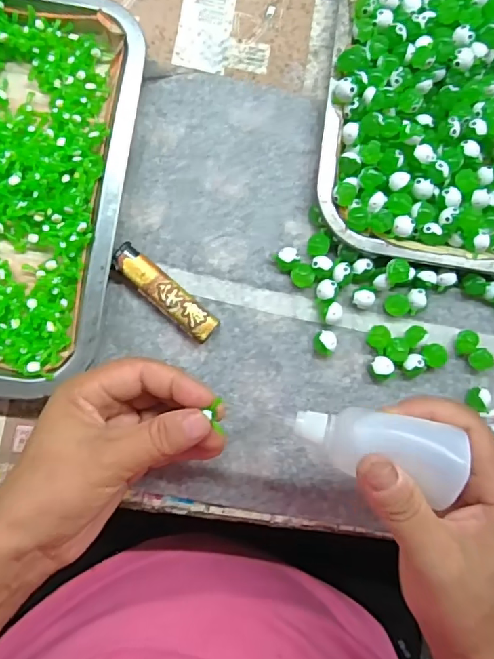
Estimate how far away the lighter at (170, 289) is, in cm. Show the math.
Endpoints: (115, 251), (212, 334)
True span ≈ 8.3 cm
Span in the image = sqrt((212 - 115)^2 + (334 - 251)^2) = 128 px
Focal length ≈ 510 px
Depth = focal length * true span / span in the image = 510 * 8.3 / 128 = 33.1 cm
